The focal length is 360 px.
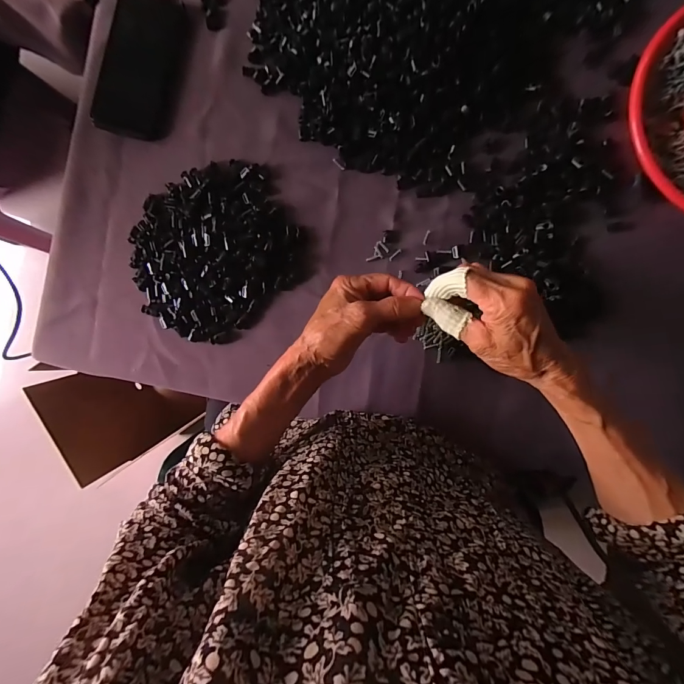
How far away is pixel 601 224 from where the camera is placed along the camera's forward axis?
15.03 inches

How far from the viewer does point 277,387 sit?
0.999 feet

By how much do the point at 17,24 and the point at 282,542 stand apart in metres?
0.708

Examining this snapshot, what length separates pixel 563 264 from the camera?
1.245 feet

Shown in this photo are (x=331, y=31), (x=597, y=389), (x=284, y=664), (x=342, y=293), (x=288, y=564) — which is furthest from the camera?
(x=597, y=389)

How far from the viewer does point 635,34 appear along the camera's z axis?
1.219ft

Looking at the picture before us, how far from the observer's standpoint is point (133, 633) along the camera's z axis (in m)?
0.179

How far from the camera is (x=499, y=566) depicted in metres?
0.237

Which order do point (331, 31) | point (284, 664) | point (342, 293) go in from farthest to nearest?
point (331, 31)
point (342, 293)
point (284, 664)

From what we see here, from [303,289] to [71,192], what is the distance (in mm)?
296

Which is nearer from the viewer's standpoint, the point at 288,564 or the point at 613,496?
the point at 288,564

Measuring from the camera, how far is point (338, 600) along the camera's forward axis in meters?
0.186

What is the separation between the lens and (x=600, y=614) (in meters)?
0.276

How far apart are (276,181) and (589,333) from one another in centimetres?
37.5

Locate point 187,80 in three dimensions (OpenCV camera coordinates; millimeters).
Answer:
(-178, -300, 387)

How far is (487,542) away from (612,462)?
123 millimetres

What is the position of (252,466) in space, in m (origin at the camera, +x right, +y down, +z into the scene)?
(-0.078, 0.107, 0.311)

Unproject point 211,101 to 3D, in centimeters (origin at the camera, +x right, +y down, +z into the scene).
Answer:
(-15.0, -27.6, 38.8)

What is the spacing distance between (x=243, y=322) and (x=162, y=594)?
255mm

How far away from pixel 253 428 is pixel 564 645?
23.5cm

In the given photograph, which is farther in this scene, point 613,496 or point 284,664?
point 613,496

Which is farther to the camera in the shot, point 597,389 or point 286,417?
point 597,389

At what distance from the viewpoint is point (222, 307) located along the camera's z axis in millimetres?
395
